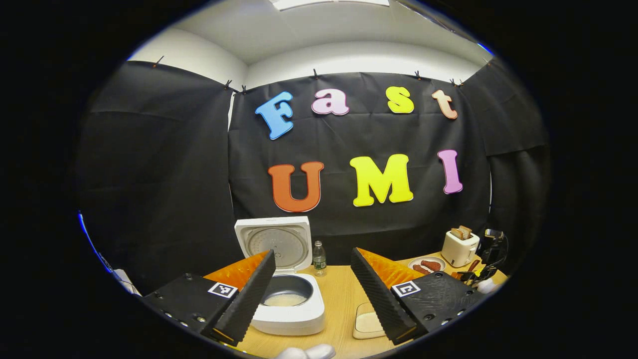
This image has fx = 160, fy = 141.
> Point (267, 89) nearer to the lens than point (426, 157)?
nope
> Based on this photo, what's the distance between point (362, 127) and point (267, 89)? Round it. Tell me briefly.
The distance separating point (362, 127) and point (267, 89) is roughly 70 cm.
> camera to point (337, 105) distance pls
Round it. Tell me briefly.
The z-distance from the camera to point (337, 105) is 82 cm.
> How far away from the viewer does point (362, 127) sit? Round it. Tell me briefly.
Along the camera's viewing axis, point (362, 127) is 79 cm out.
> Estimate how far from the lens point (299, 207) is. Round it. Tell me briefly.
Point (299, 207) has a depth from the camera of 82 cm.
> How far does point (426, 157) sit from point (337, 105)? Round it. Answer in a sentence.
Measured point to point, point (337, 105) and point (426, 157) are 61 cm apart.
